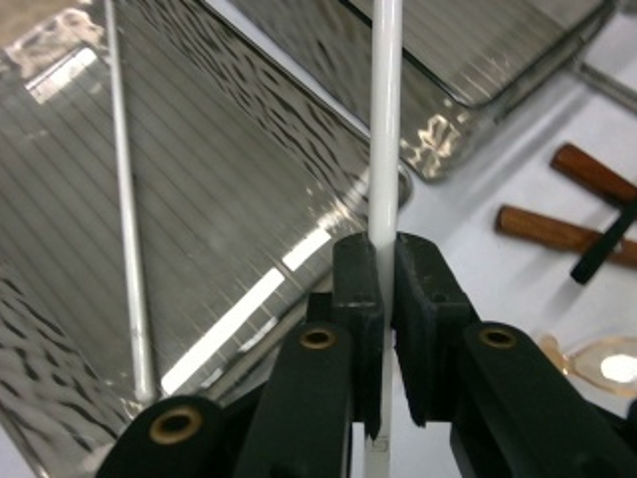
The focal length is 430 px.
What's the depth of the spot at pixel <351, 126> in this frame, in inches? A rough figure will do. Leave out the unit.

7

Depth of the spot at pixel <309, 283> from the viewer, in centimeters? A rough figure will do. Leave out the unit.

22

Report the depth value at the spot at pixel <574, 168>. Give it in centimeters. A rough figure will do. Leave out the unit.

23

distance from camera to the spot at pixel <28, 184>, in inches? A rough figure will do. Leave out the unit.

10

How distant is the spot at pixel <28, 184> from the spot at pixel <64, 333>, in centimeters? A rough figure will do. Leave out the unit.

9

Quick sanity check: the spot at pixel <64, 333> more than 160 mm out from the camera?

yes

